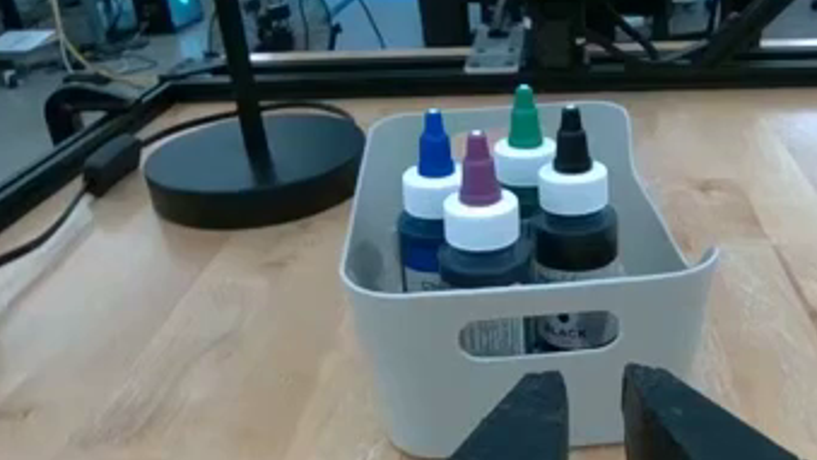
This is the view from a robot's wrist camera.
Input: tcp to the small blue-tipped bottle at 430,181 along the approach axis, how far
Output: 19.6 centimetres forward.
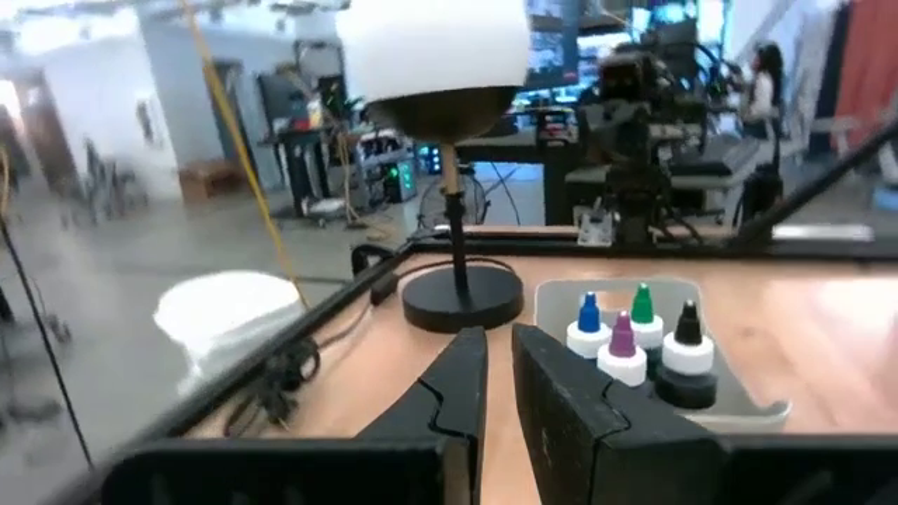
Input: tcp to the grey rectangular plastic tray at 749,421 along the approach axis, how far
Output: 9.5 centimetres forward.
